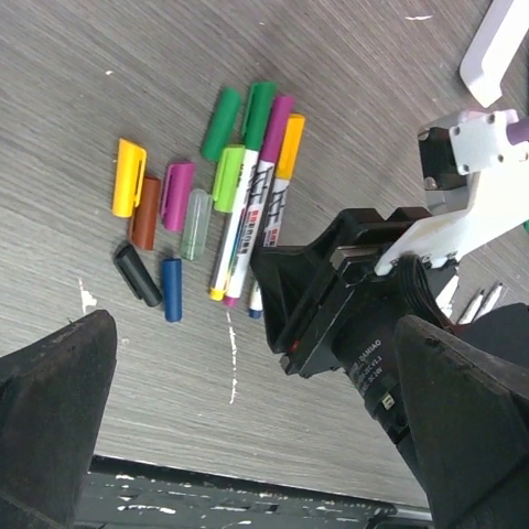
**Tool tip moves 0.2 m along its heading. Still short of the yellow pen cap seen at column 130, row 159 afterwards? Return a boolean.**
false

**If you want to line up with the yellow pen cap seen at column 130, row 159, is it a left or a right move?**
left

